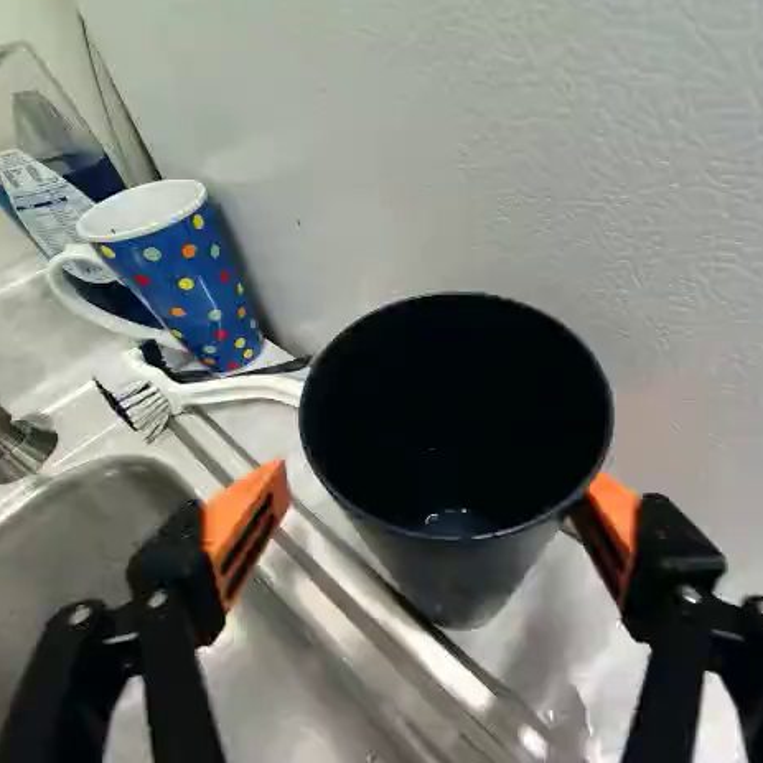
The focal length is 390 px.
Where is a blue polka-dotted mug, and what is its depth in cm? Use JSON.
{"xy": [159, 234], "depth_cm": 25.7}
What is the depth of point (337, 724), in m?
0.206
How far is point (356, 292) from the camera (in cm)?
24.4
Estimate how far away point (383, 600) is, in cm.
23.0
